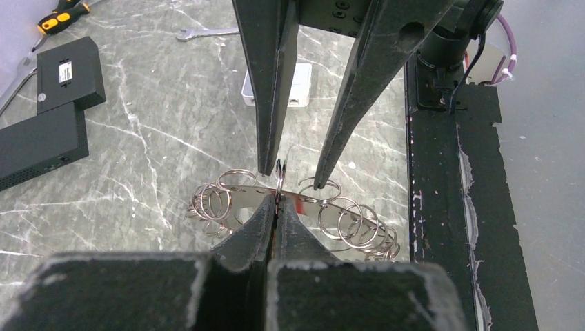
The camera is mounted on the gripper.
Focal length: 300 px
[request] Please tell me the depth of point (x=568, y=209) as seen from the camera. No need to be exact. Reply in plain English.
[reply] The distance between the lens and point (x=568, y=209) is 14 inches.
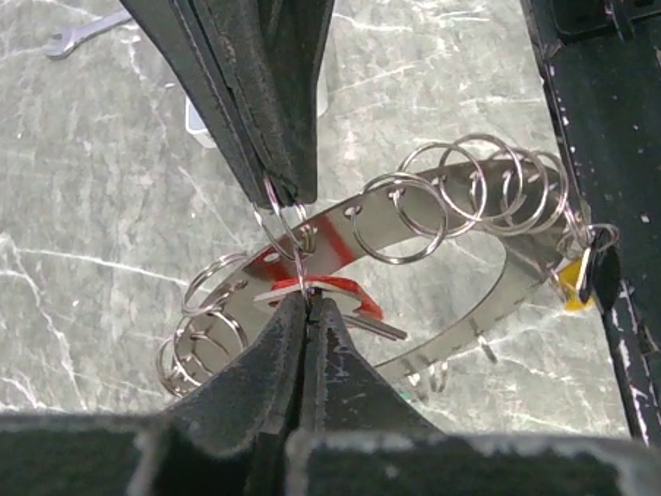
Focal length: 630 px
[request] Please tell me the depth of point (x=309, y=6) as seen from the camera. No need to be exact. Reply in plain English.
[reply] The distance between the lens and point (x=309, y=6) is 6 inches.
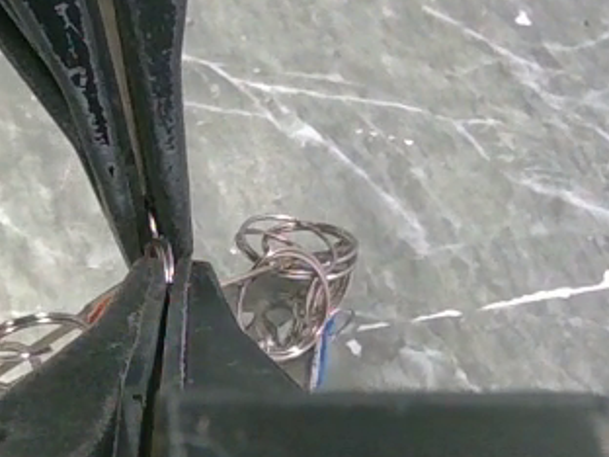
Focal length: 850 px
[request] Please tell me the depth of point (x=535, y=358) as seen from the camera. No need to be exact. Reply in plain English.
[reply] The distance between the lens and point (x=535, y=358) is 18 inches.
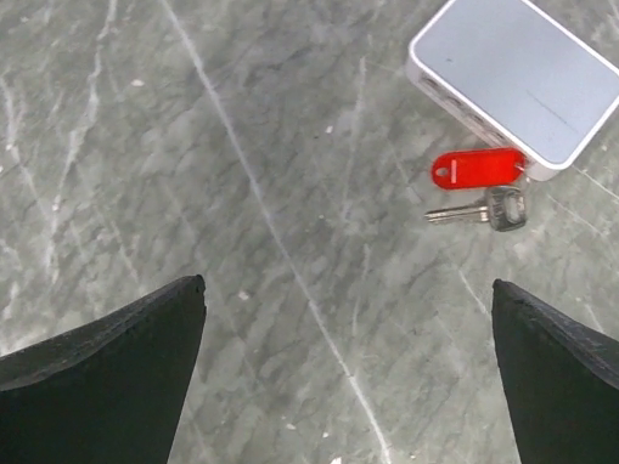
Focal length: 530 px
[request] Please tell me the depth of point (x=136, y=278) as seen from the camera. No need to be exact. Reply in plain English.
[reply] The distance between the lens and point (x=136, y=278) is 11 inches.
